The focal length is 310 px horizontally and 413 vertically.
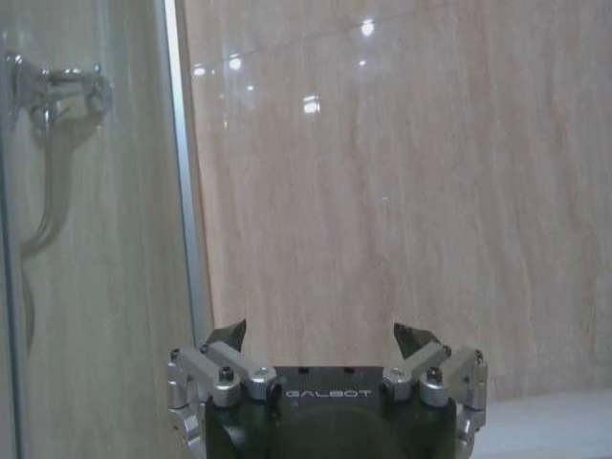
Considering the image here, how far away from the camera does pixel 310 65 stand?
2.198 ft

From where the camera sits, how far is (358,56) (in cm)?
65.8

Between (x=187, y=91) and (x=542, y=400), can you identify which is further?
(x=187, y=91)

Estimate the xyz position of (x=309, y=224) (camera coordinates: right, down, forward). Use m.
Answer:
(-0.002, -0.015, 0.658)

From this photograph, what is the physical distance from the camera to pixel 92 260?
1.665 ft

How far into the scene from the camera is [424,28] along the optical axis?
2.114 ft

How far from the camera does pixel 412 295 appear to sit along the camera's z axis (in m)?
0.633

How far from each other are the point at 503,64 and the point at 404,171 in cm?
25.7

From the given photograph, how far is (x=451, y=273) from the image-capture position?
62.6 cm

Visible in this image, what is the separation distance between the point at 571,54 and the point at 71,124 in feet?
3.101

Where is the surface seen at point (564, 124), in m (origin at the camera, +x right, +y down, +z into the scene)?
(0.508, -0.163, 0.611)

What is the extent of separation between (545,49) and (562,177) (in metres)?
0.197

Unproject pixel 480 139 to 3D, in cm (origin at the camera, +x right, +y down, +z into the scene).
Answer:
(34.7, -14.4, 62.5)

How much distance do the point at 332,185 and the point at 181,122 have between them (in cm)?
32.5

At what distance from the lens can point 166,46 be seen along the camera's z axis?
59.6 cm

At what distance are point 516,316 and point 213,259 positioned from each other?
63.6 centimetres

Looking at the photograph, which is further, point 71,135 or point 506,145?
point 506,145

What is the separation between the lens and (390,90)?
647 millimetres

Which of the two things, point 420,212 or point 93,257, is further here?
point 420,212

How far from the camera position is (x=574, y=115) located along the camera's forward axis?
60.9 centimetres

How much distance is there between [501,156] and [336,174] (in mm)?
335
